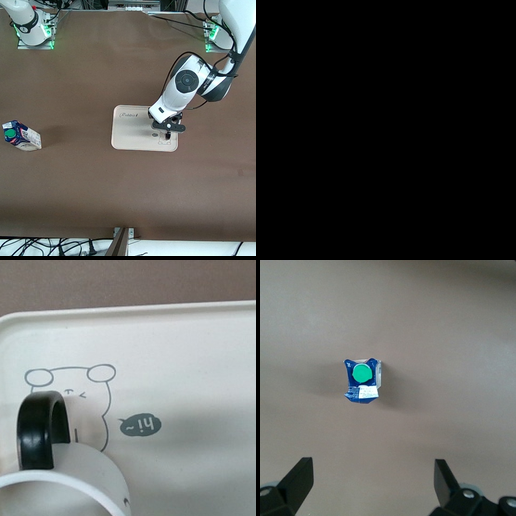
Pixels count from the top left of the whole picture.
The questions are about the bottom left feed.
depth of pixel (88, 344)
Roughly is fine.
About 24 cm.
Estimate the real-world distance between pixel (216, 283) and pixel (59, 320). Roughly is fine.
About 11 cm.
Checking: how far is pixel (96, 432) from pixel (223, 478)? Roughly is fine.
About 10 cm.
